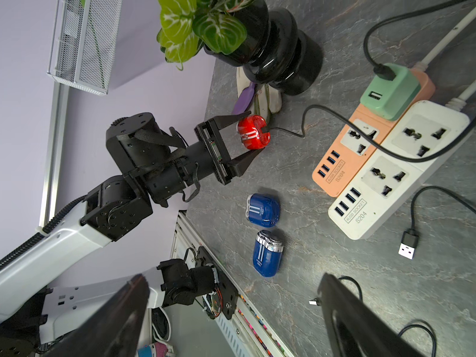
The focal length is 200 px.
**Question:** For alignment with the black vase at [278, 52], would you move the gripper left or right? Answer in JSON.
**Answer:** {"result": "right"}

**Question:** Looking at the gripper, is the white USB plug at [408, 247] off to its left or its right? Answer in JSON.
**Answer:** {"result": "right"}

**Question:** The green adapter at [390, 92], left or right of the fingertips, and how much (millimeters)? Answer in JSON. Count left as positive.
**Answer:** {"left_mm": -152}

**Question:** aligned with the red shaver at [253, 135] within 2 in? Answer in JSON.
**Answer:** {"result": true}

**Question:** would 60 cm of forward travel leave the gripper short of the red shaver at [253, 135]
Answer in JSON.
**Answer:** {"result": false}

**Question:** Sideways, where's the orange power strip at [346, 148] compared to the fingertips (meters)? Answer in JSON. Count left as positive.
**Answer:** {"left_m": -0.148}

